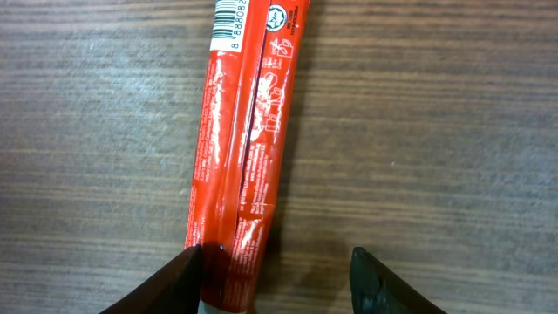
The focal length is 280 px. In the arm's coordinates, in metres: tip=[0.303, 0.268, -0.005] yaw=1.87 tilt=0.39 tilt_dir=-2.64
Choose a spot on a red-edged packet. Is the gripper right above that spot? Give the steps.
Red-edged packet: pixel (258, 27)
Going straight down, the gripper lands at: (277, 251)
Error right in the image ≈ -0.005 m
Error up in the image ≈ 0.074 m
Image right, in the arm's axes = (cos(yaw), sin(yaw)) = (cos(1.87), sin(1.87)) = (-0.295, 0.956)
Image up, in the arm's axes = (-sin(yaw), cos(yaw)) = (-0.956, -0.295)
Move = error right × image right + error up × image up = -0.005 × (-0.295, 0.956) + 0.074 × (-0.956, -0.295) = (-0.069, -0.027) m
New position = tip + move = (0.303, 0.268) + (-0.069, -0.027) = (0.234, 0.241) m
Distance to move = √((-0.069)² + (-0.027)²) = 0.074 m
Lined up (within 0.02 m)? 0.074 ≥ 0.02, so no
